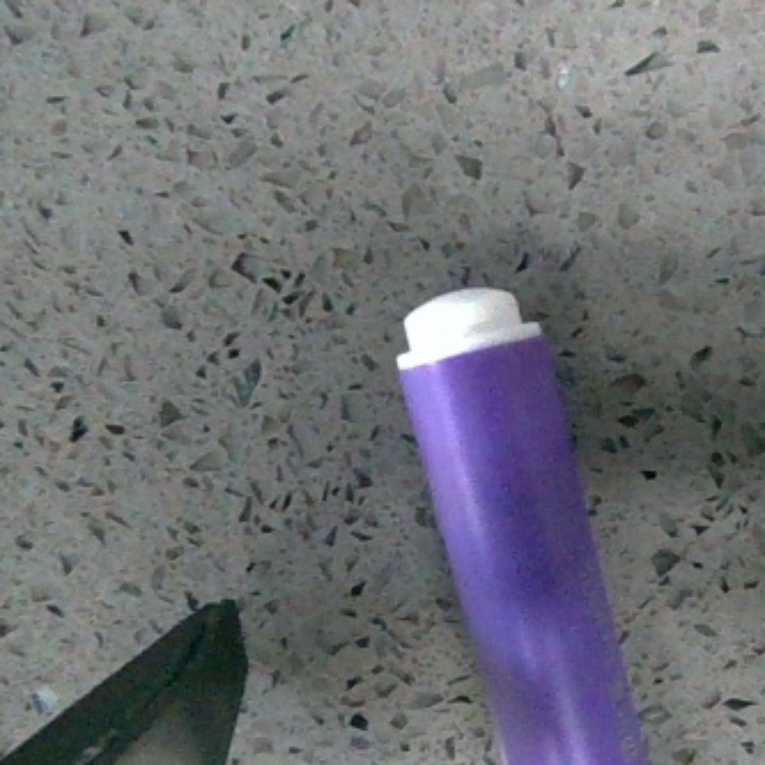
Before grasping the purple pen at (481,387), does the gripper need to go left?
yes
